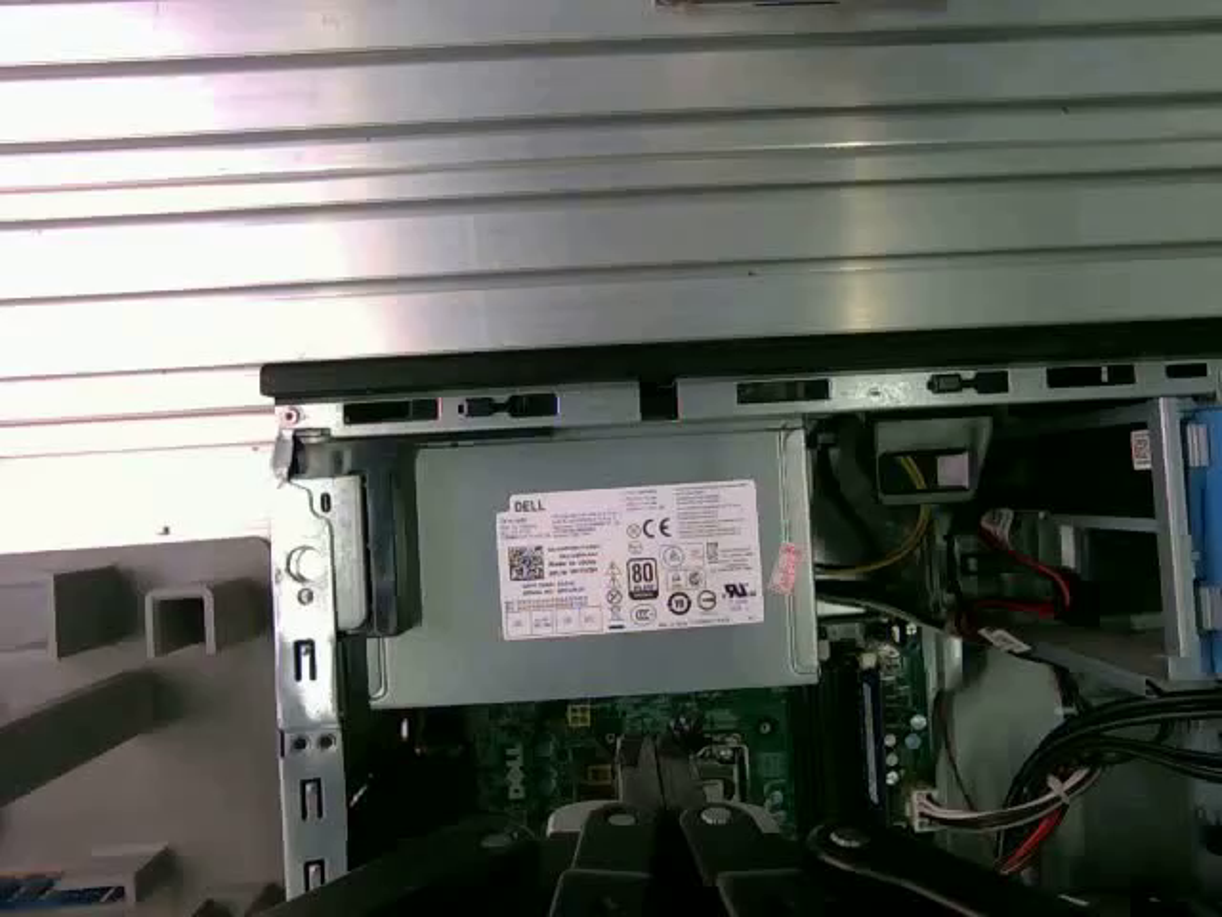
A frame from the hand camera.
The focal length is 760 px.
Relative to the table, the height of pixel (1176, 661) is 156 millimetres.
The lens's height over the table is 379 millimetres.
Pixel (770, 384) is 164 millimetres above the table.
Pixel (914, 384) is 164 millimetres above the table.
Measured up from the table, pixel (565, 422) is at 164 millimetres.
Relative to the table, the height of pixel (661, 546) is 154 millimetres.
